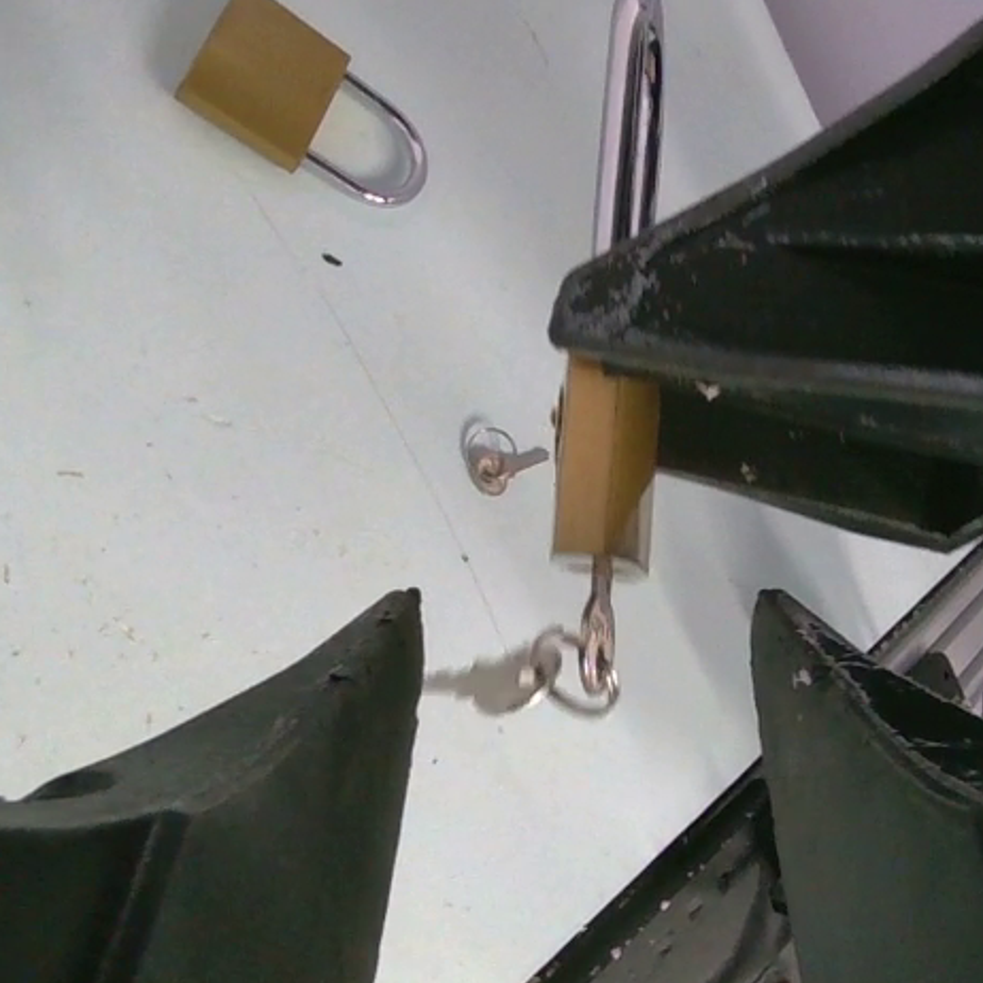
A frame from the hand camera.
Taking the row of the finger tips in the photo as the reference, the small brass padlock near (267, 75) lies above it.
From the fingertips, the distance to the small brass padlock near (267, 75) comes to 0.311 m.
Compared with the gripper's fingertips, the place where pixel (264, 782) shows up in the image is lower.
